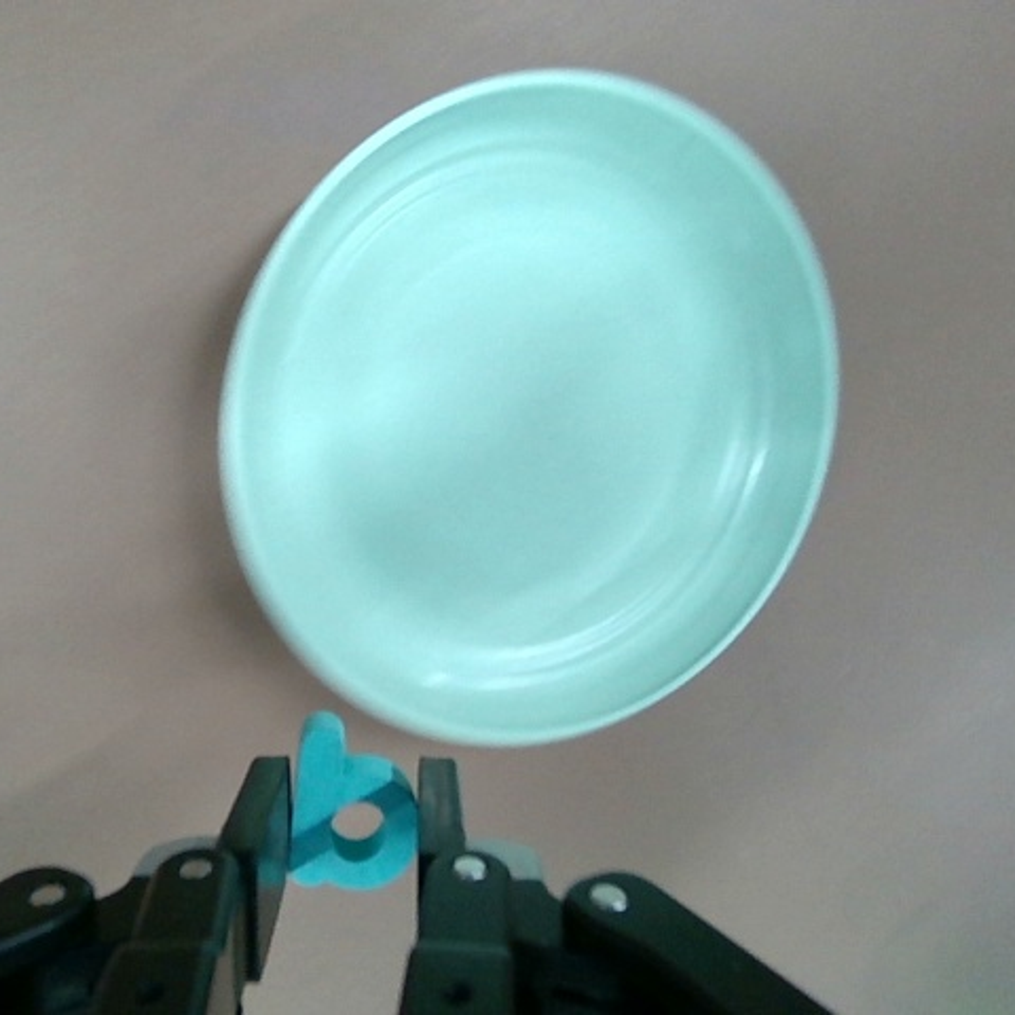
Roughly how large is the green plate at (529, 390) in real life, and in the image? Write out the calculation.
Actual size ≈ 20.0 cm
Opposite edges: (377, 713), (682, 102)
Apparent size = sqrt((682 - 377)^2 + (713 - 102)^2) = 683 px
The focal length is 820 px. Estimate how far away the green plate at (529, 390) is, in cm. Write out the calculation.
Depth = focal length * actual size / apparent size = 820 * 20.0 / 683 = 24.0 cm
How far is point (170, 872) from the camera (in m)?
0.116
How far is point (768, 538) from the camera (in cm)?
28.1
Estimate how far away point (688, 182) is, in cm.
25.0
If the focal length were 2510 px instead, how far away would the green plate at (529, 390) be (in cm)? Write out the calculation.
Depth = focal length * actual size / apparent size = 2510 * 20.0 / 683 = 73.5 cm
